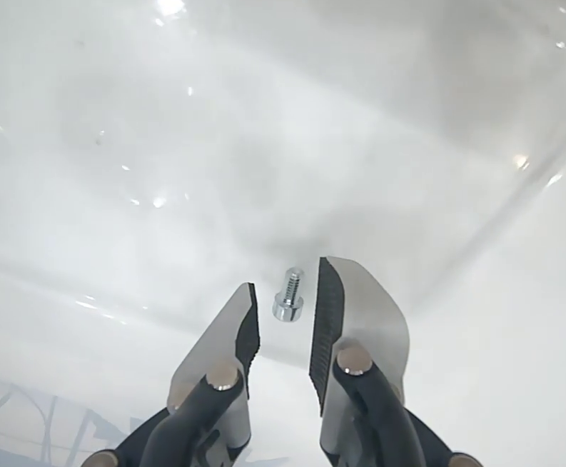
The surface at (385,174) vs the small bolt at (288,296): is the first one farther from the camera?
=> Nope
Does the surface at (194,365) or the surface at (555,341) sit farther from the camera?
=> surface at (555,341)
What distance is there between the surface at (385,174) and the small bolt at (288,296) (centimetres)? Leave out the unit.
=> 6.5
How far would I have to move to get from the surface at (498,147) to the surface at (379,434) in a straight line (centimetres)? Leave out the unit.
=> 10.1
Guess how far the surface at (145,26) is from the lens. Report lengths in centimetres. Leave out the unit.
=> 10.6
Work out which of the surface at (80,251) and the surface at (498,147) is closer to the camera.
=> surface at (498,147)
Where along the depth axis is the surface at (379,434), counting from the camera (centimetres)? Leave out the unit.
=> 6.7
